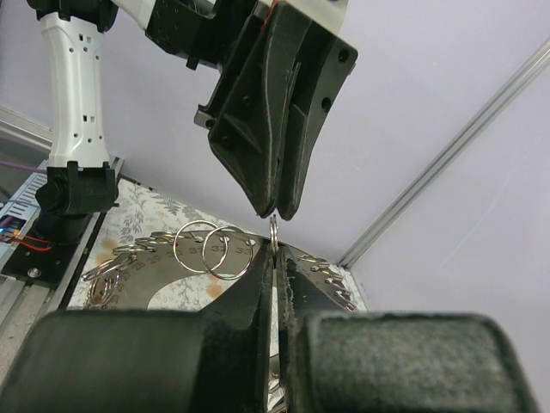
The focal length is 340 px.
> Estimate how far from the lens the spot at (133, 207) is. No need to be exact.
Somewhere near 70 cm.
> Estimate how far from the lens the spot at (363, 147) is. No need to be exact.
Somewhere near 88 cm.
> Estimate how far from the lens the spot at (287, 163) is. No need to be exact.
Somewhere near 20 cm.
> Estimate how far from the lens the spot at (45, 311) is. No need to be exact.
Somewhere near 44 cm.
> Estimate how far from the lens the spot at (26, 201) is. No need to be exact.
Somewhere near 55 cm.
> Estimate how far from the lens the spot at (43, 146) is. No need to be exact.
Somewhere near 69 cm.
